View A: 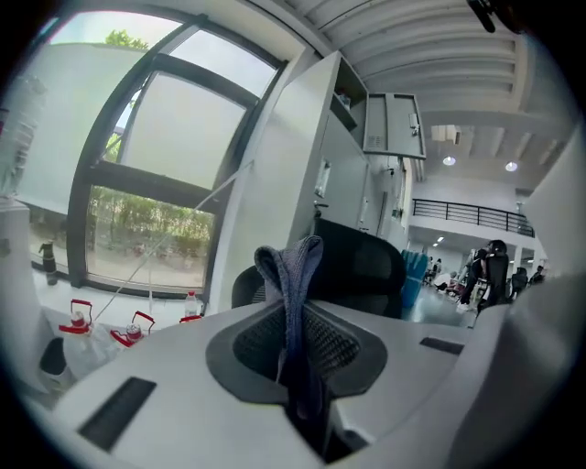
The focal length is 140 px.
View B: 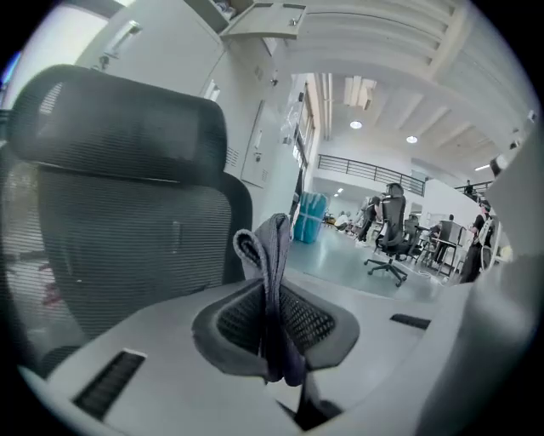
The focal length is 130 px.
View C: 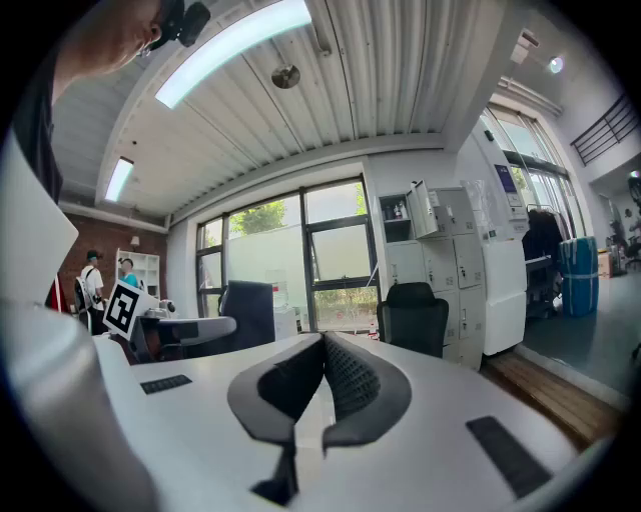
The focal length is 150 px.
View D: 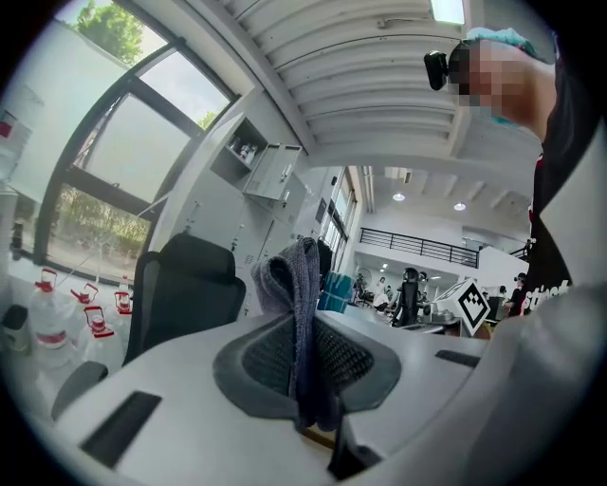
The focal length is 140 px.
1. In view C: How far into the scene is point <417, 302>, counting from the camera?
98.4 cm.
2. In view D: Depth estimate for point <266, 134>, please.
Roughly 137.3 cm from the viewpoint.
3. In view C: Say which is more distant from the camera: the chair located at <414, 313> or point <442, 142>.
My answer is point <442, 142>.
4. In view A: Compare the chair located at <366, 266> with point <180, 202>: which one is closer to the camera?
I'd say the chair located at <366, 266>.
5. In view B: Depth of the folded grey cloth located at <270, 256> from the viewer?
Maybe 10.5 cm.
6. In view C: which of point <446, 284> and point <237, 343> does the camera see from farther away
My answer is point <446, 284>.
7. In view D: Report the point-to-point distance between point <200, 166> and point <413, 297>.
229.3 cm
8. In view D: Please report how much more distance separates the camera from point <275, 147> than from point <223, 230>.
Around 13.5 cm, I think.
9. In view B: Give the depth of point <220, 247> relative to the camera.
It's about 25.2 cm away.
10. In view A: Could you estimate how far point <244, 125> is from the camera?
About 86.2 cm.
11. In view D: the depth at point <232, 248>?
It's roughly 86.0 cm from the lens.
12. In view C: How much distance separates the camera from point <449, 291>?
It's 104.2 cm away.
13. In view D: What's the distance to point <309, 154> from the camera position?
Close to 203.2 cm.
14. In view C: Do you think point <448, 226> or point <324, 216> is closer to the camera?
Point <448, 226> is closer to the camera.
